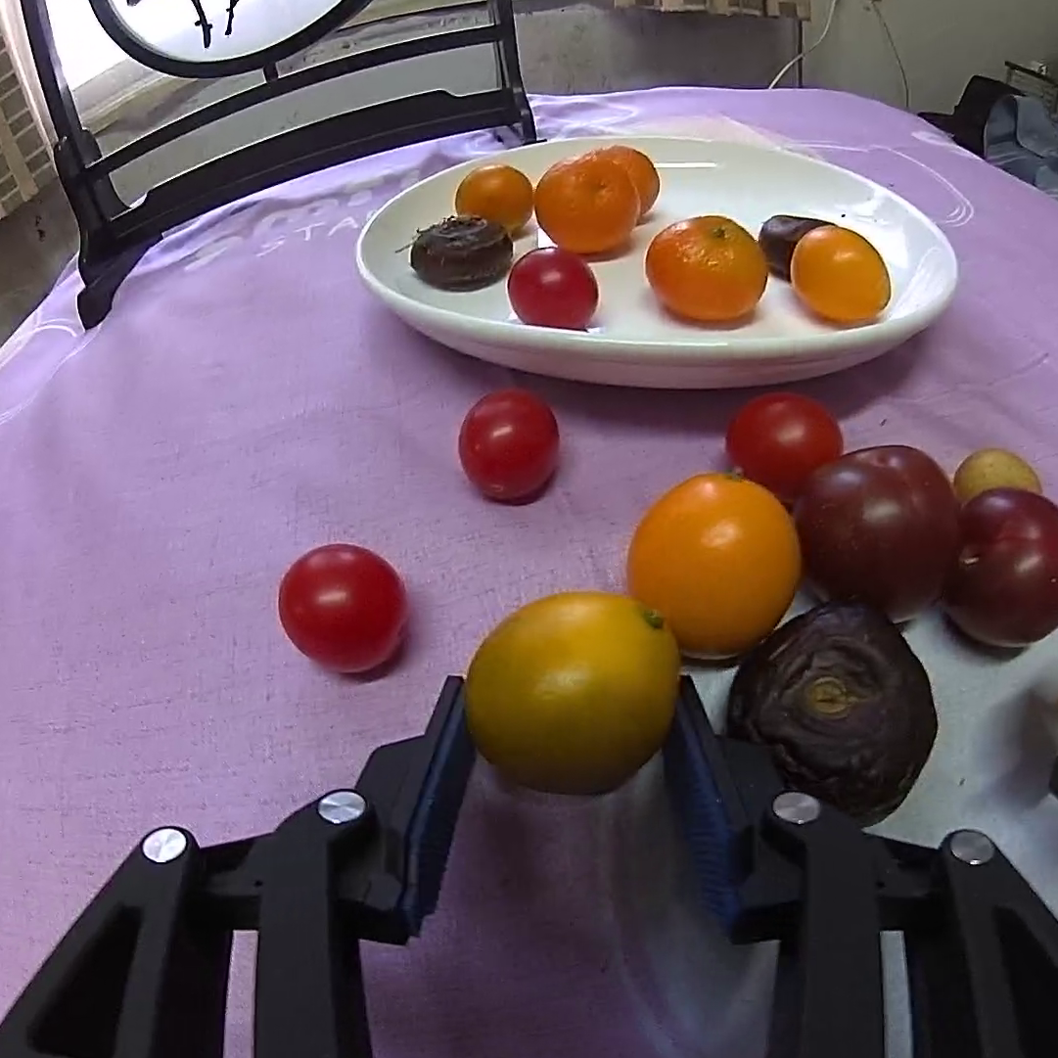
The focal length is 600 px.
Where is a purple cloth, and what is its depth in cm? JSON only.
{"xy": [67, 668], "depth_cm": 13.8}
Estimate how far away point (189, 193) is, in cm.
33.6
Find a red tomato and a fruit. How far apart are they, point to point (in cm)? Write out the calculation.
Red tomato: pixel (339, 602), depth ≈ 12.3 cm
Fruit: pixel (573, 686), depth ≈ 9.6 cm
Offset in the image plane ≈ 5.1 cm
Depth offset = 12.3 - 9.6 = 2.7 cm
Straight-line distance = sqrt(offset in the image plane^2 + depth offset^2) = sqrt(5.1^2 + 2.7^2) = 5.8 cm
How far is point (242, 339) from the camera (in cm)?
24.0
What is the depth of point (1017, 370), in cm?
19.3
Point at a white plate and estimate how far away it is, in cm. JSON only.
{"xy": [632, 345], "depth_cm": 14.7}
